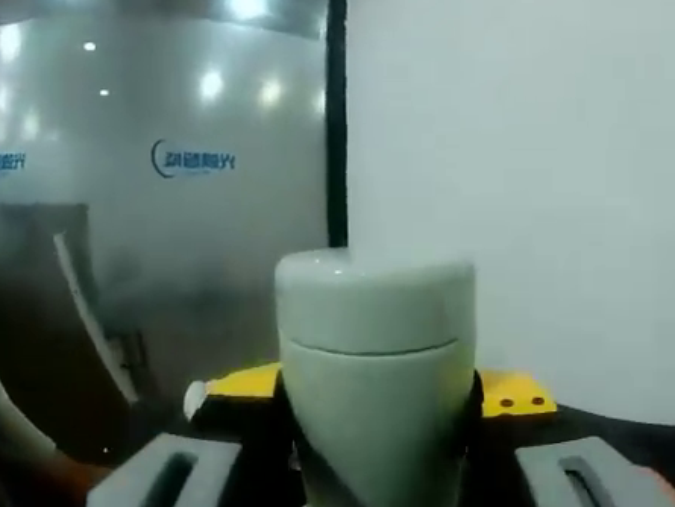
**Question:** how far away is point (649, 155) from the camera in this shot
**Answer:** 28.0 cm

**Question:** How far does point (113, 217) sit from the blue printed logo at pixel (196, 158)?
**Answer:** 28.5 cm

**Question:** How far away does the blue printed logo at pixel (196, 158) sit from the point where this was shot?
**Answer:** 78.5 cm

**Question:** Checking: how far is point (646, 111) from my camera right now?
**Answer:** 26.8 cm

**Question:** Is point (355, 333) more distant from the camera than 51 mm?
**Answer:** Yes

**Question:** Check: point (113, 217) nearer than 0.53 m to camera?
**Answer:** No

